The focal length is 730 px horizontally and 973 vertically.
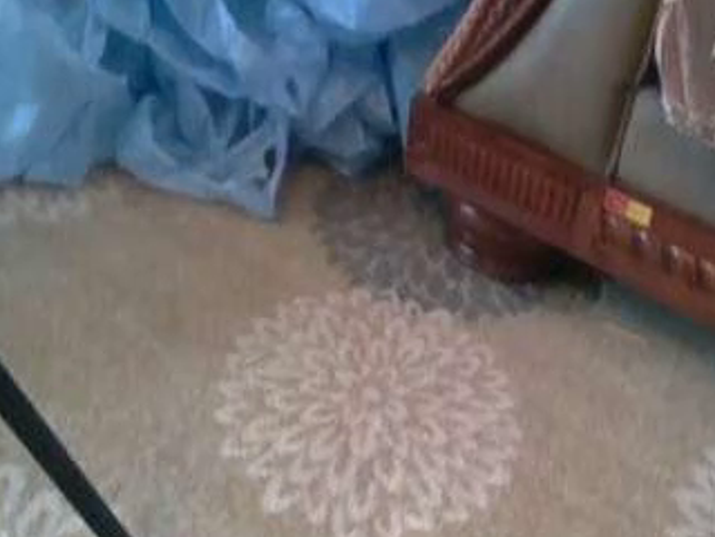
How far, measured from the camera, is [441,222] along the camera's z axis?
3.470 feet

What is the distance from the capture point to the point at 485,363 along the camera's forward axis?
844 millimetres

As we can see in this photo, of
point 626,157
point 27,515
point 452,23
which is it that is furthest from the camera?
point 452,23

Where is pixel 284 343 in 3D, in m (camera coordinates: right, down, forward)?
(-0.079, 0.064, 0.836)

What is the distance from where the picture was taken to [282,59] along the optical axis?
40.38 inches

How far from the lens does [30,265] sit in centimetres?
89.1

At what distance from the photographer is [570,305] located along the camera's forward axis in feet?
3.105

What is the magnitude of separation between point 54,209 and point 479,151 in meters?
0.536

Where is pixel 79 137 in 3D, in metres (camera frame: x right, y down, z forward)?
(-0.350, -0.122, 0.998)

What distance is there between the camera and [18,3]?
98.7 cm

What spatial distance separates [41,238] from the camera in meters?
0.933

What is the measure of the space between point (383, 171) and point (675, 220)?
1.583 ft

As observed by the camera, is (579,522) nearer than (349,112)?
Yes

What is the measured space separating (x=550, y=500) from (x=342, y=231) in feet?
1.415

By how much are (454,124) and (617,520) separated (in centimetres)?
41.5

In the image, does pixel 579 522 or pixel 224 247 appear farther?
pixel 224 247

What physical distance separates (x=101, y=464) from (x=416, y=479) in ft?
0.957

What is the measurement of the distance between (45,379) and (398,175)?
0.570 metres

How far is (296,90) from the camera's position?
103.4 centimetres

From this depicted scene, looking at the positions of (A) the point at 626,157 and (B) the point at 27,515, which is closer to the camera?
(B) the point at 27,515

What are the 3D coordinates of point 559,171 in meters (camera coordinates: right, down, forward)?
(0.242, -0.087, 0.851)

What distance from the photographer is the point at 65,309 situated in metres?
0.840

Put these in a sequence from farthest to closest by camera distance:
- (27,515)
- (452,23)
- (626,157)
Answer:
(452,23), (626,157), (27,515)
